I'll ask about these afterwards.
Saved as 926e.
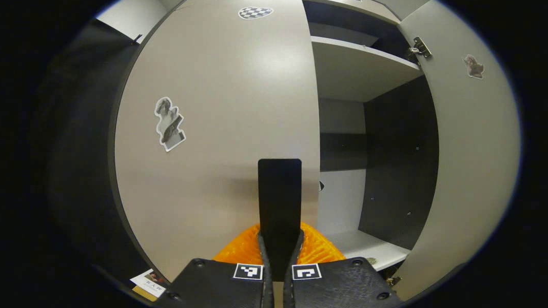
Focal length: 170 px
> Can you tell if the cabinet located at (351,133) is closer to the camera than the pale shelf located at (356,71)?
no
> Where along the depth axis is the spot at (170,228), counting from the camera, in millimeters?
That's 137mm.
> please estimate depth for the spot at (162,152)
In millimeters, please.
I'd say 137mm.
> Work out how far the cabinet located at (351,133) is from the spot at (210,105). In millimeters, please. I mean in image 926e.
roughly 419mm
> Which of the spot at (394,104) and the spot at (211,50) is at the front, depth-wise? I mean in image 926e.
It's the spot at (211,50).
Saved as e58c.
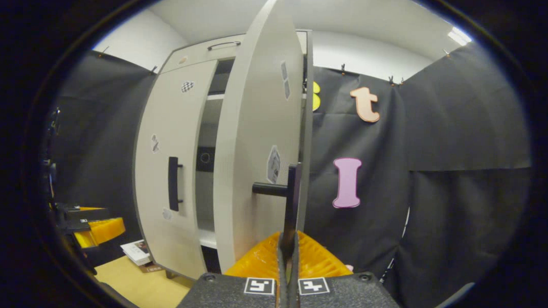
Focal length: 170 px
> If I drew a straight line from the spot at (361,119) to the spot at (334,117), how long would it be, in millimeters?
Roughly 168mm.
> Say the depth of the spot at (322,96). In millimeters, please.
912mm.
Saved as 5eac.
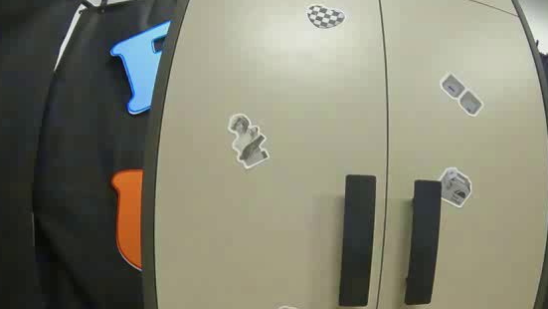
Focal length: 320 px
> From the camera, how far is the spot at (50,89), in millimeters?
Around 734mm.
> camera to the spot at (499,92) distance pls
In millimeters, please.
I'd say 333mm.
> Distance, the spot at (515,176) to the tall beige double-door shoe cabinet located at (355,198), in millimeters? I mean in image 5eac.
Somewhere around 226mm.
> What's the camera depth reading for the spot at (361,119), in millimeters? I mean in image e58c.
The camera is 853mm from the spot at (361,119).
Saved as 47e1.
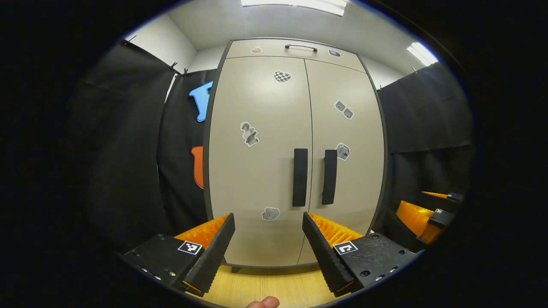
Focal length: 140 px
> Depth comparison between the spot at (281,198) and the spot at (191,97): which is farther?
It's the spot at (191,97).
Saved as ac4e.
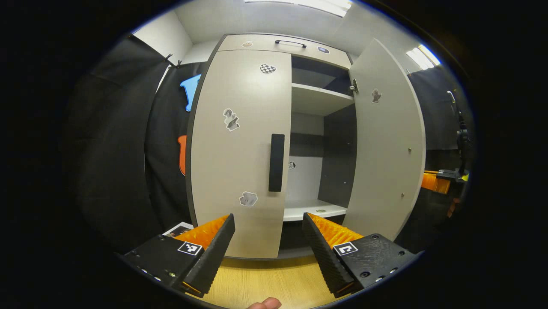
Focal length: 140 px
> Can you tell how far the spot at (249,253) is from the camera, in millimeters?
That's 323mm.
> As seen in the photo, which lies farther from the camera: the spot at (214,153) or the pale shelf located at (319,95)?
My answer is the pale shelf located at (319,95).
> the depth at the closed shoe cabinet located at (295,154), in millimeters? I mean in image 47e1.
About 278mm from the camera.
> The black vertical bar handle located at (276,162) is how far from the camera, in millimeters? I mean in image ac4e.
Maybe 295mm.
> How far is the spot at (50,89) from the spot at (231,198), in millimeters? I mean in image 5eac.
About 785mm.
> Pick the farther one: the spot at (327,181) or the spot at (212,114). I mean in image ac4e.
The spot at (327,181) is more distant.
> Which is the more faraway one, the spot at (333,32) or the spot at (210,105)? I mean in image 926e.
The more distant is the spot at (333,32).
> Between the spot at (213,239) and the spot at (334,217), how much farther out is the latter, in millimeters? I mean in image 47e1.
226mm more distance.
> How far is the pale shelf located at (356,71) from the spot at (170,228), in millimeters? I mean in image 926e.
Looks like 385mm.
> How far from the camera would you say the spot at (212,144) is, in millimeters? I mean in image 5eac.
I'd say 327mm.
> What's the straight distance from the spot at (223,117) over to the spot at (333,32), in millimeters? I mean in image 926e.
Around 355mm, point to point.
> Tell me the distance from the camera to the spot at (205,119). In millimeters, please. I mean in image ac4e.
Looks like 293mm.
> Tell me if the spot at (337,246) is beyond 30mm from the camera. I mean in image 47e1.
yes
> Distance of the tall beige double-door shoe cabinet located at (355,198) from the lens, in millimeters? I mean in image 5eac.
Depth: 284mm.
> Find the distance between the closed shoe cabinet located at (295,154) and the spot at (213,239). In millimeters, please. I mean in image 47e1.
About 230mm, straight-line.
